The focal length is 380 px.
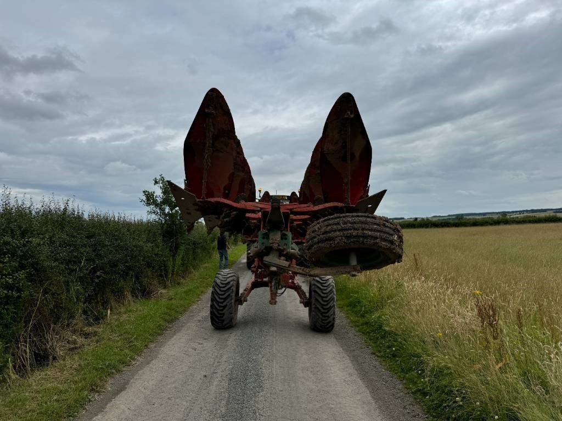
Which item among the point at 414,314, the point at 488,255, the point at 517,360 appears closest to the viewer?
the point at 517,360

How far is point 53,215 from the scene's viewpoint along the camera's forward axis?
284 inches

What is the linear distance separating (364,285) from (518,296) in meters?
3.88

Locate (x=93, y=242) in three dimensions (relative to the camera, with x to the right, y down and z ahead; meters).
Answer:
(-3.82, 0.64, 7.66)

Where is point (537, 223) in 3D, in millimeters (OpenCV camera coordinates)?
(35876, 1880, 52688)

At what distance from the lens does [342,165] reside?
15.4 ft

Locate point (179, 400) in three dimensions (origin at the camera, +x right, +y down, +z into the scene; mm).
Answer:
(-1070, 2004, 3959)

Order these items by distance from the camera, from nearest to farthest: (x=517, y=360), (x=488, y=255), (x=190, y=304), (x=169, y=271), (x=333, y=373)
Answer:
1. (x=517, y=360)
2. (x=333, y=373)
3. (x=190, y=304)
4. (x=169, y=271)
5. (x=488, y=255)

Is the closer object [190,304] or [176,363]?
[176,363]

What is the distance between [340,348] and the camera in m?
5.66

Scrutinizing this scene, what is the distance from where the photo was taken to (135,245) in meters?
9.40

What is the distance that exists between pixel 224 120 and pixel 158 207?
774 centimetres

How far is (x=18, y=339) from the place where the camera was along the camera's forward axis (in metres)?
5.17

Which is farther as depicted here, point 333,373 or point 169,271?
point 169,271

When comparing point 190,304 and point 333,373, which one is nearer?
point 333,373

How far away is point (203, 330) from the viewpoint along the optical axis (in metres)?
6.63

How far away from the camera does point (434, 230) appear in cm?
5028

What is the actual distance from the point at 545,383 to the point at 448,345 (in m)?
1.18

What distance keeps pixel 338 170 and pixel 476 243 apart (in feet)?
77.0

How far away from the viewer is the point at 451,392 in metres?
3.86

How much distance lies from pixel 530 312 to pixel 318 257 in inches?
133

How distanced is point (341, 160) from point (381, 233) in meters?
1.66

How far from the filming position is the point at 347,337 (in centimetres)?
623
